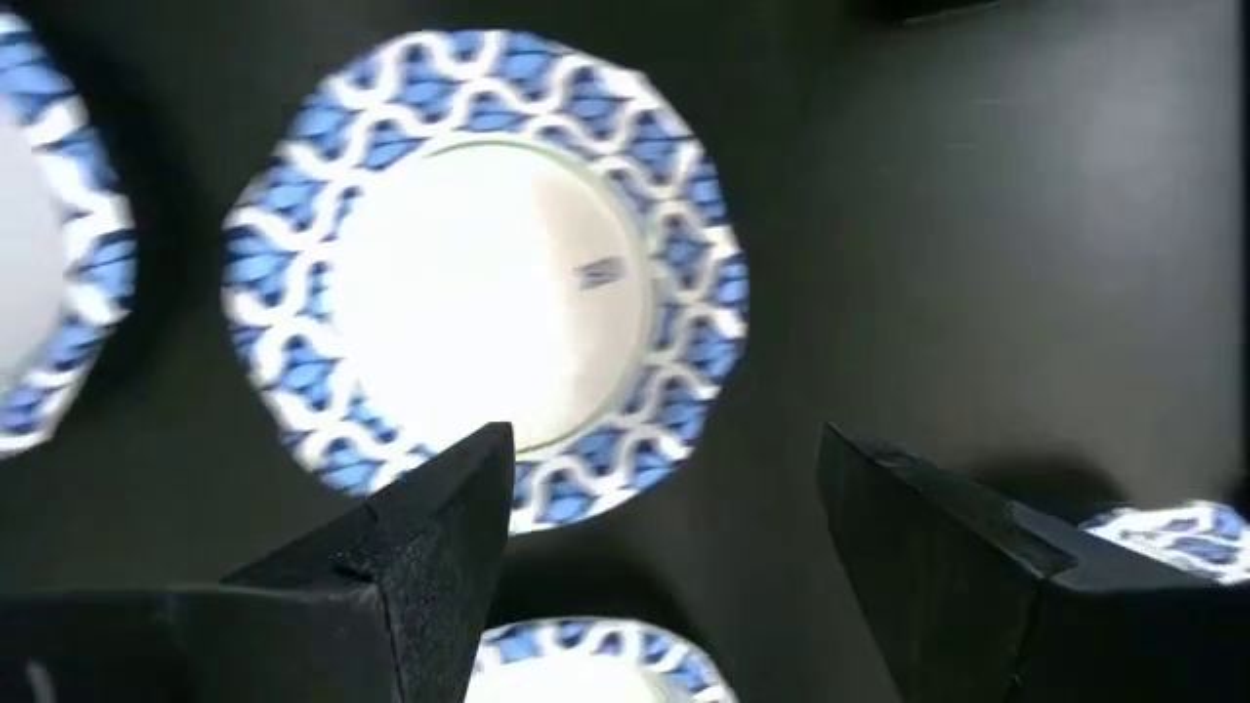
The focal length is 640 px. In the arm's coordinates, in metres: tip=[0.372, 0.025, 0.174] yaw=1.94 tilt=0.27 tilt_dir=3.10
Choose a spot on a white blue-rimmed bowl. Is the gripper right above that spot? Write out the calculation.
White blue-rimmed bowl: pixel (489, 264)
Going straight down, the gripper lands at: (605, 344)
Error right in the image ≈ -0.049 m
Error up in the image ≈ 0.035 m
Image right, in the arm's axes = (cos(yaw), sin(yaw)) = (cos(1.94), sin(1.94)) = (-0.361, 0.933)
Image up, in the arm's axes = (-sin(yaw), cos(yaw)) = (-0.933, -0.361)
Move = error right * image right + error up * image up = -0.049 * (-0.361, 0.933) + 0.035 * (-0.933, -0.361) = (-0.015, -0.058) m
New position = tip + move = (0.372, 0.025) + (-0.015, -0.058) = (0.357, -0.033) m
Length of the move = sqrt((-0.015)^2 + (-0.058)^2) = 0.060 m
Lined up (within 0.02 m)? 0.060 >= 0.02, so no
